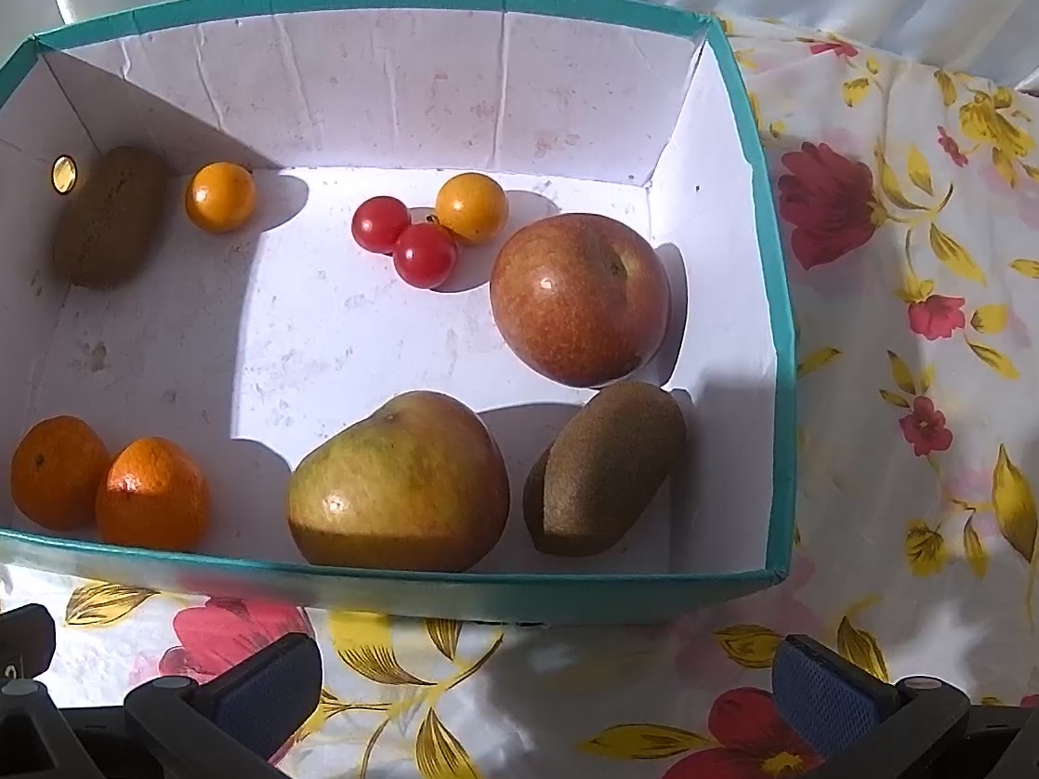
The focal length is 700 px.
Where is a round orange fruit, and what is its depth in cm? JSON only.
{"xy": [155, 490], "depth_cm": 21.3}
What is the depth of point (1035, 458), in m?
0.29
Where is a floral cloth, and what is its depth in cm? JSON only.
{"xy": [1028, 490], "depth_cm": 28.6}
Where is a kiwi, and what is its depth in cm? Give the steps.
Position in the image: (594, 481)
Edge pixels: (540, 549), (666, 392)
Span in pixels = √((666 − 540)² + (549 − 392)²) = 201 px
Physical span ≈ 6.8 cm
Distance = focal length × physical span / span in pixels = 700 × 6.8 / 201 = 23.7 cm
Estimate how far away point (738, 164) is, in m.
0.20
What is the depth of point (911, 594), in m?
0.26
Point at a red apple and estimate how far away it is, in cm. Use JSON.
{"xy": [579, 289], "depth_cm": 23.1}
